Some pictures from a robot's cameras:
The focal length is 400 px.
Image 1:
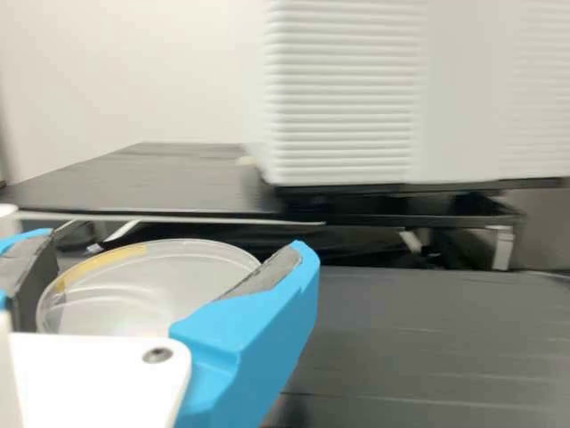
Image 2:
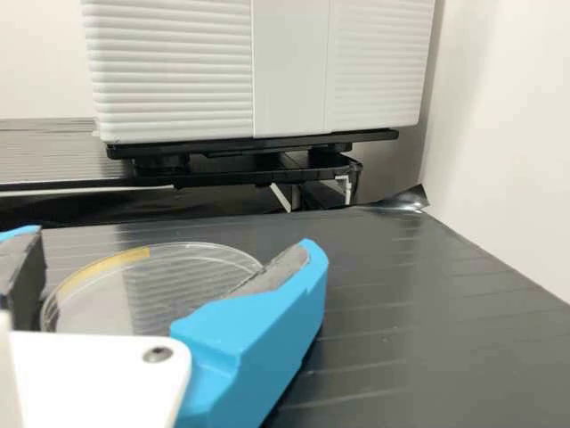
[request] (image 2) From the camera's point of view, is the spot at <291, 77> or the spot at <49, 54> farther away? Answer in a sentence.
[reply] The farther one is the spot at <49, 54>.
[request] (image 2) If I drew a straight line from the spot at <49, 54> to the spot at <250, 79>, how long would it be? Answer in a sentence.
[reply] The distance is about 86.4 cm.
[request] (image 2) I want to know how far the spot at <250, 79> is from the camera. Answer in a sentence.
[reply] The spot at <250, 79> sits about 37.6 cm away.
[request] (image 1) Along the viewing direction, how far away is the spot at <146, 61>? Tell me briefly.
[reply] About 110.6 cm.
